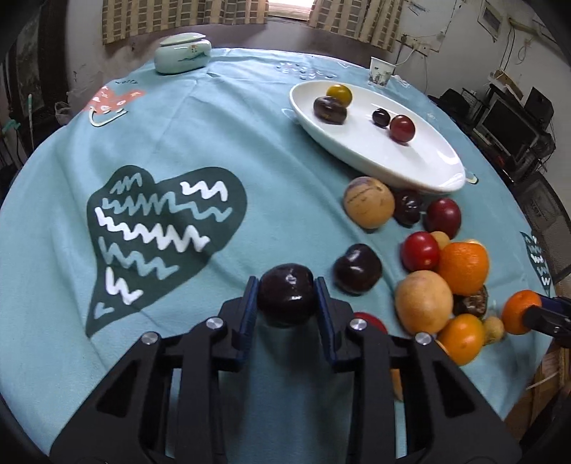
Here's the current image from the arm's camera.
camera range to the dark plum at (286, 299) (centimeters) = 10
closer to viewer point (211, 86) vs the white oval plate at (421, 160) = white oval plate at (421, 160)
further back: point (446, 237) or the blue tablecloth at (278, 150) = blue tablecloth at (278, 150)
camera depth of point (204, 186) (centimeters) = 17
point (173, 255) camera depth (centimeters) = 13
